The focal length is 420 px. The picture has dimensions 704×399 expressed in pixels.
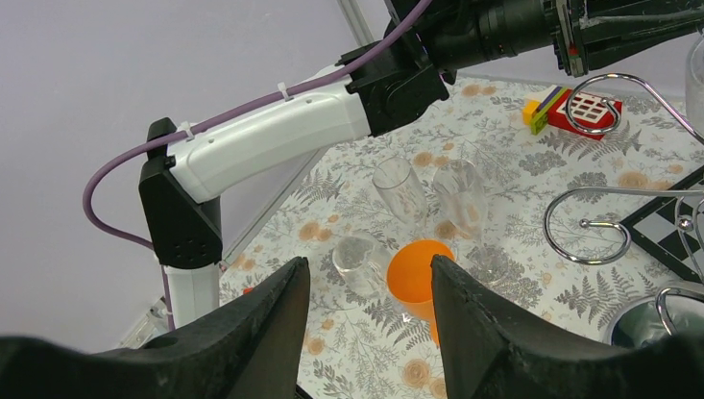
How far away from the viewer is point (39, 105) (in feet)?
2.18

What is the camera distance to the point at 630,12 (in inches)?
11.27

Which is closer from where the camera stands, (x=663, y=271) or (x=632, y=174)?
(x=663, y=271)

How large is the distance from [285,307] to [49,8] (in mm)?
753

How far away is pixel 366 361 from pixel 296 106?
408 millimetres

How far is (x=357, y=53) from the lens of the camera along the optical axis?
38.8 centimetres

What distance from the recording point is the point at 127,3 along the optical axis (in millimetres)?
705

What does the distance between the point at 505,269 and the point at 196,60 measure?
669 mm

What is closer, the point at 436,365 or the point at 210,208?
the point at 210,208

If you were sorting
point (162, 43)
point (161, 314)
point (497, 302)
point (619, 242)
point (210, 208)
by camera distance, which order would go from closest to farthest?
point (497, 302) < point (210, 208) < point (619, 242) < point (162, 43) < point (161, 314)

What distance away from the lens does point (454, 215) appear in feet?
2.23

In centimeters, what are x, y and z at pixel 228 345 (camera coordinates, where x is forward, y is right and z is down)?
(7.5, -2.2, 2.6)

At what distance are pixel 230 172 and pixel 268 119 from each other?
2.38 inches

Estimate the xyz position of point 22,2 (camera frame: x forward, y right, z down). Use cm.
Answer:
(62.1, -46.9, -28.0)

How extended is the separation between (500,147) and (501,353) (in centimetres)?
73.3

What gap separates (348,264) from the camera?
705mm

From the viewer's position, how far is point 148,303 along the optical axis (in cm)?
88.2

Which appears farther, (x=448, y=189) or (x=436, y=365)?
(x=448, y=189)

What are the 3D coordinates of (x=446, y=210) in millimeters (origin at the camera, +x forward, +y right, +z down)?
(700, 160, 18)

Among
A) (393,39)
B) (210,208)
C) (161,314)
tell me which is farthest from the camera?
(161,314)

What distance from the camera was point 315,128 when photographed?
14.61 inches

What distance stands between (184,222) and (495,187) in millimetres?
507

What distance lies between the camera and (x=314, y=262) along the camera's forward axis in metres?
0.77
